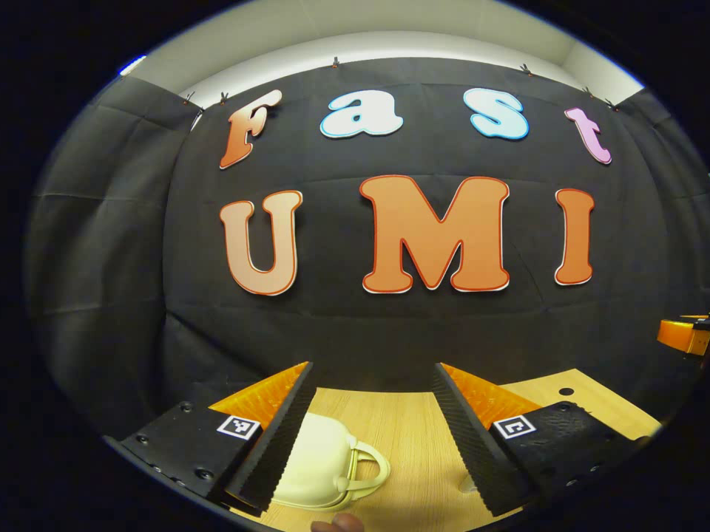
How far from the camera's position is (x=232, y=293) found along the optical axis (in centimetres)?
68.3

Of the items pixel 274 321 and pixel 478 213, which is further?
pixel 274 321

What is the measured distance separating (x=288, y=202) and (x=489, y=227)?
514mm

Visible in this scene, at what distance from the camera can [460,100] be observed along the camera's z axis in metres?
0.464

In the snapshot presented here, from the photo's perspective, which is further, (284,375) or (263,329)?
(263,329)

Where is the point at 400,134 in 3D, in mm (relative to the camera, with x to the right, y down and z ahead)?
(111, -392, 521)

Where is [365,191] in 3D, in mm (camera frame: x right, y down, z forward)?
(24, -209, 552)

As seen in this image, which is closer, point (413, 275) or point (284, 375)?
point (284, 375)

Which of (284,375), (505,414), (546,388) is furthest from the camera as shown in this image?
(546,388)

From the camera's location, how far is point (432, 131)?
1.632 feet

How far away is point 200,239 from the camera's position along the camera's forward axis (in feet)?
2.360

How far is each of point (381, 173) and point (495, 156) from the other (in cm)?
29.8

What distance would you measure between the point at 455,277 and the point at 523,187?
31.7 cm

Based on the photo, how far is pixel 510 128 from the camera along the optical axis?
432 mm

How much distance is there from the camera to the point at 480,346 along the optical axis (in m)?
0.510

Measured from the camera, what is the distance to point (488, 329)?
1.649 ft

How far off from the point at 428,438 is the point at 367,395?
0.275 meters

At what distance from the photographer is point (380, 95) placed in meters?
0.526

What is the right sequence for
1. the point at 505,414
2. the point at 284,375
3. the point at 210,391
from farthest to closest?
the point at 210,391
the point at 284,375
the point at 505,414

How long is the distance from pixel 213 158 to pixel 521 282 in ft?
3.697

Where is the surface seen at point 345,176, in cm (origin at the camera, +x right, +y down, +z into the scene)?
(-2.9, -26.0, 56.5)

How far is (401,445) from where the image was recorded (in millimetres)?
403

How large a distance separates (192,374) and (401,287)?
866 mm
